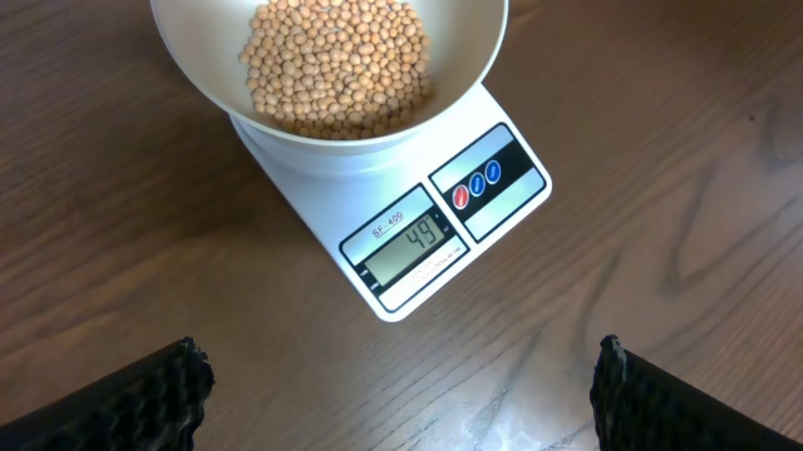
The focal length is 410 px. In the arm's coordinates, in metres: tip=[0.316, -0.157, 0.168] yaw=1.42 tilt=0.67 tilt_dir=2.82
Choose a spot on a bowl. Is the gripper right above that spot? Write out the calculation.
Bowl: at (471, 63)
Spot straight below the gripper: (368, 331)
Offset right in the picture ≈ 0.046 m
Offset up in the picture ≈ 0.141 m
Picture right, in the arm's axes = (cos(yaw), sin(yaw)) = (cos(1.42), sin(1.42)) = (0.150, 0.989)
Picture up, in the arm's axes = (-sin(yaw), cos(yaw)) = (-0.989, 0.150)
Move = offset right * picture right + offset up * picture up = 0.046 * (0.150, 0.989) + 0.141 * (-0.989, 0.150) = (-0.133, 0.067) m
Goal = tip + move = (0.316, -0.157) + (-0.133, 0.067) = (0.183, -0.090) m
Length of the move = sqrt((-0.133)^2 + 0.067^2) = 0.149 m
Lined up (within 0.02 m)? 0.149 >= 0.02, so no
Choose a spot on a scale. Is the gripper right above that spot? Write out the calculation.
Scale: at (432, 238)
Spot straight below the gripper: (368, 331)
Offset right in the picture ≈ 0.039 m
Offset up in the picture ≈ 0.058 m
Picture right, in the arm's axes = (cos(yaw), sin(yaw)) = (cos(1.42), sin(1.42)) = (0.150, 0.989)
Picture up, in the arm's axes = (-sin(yaw), cos(yaw)) = (-0.989, 0.150)
Move = offset right * picture right + offset up * picture up = 0.039 * (0.150, 0.989) + 0.058 * (-0.989, 0.150) = (-0.052, 0.047) m
Goal = tip + move = (0.316, -0.157) + (-0.052, 0.047) = (0.264, -0.110) m
Length of the move = sqrt((-0.052)^2 + 0.047^2) = 0.070 m
Lined up (within 0.02 m)? 0.070 >= 0.02, so no
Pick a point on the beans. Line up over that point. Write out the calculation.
Beans: at (335, 63)
Spot straight below the gripper: (368, 331)
Offset right in the picture ≈ -0.026 m
Offset up in the picture ≈ 0.158 m
Picture right, in the arm's axes = (cos(yaw), sin(yaw)) = (cos(1.42), sin(1.42)) = (0.150, 0.989)
Picture up, in the arm's axes = (-sin(yaw), cos(yaw)) = (-0.989, 0.150)
Move = offset right * picture right + offset up * picture up = -0.026 * (0.150, 0.989) + 0.158 * (-0.989, 0.150) = (-0.160, -0.002) m
Goal = tip + move = (0.316, -0.157) + (-0.160, -0.002) = (0.156, -0.159) m
Length of the move = sqrt((-0.160)^2 + (-0.002)^2) = 0.160 m
Lined up before the move (within 0.02 m)? 0.160 >= 0.02, so no
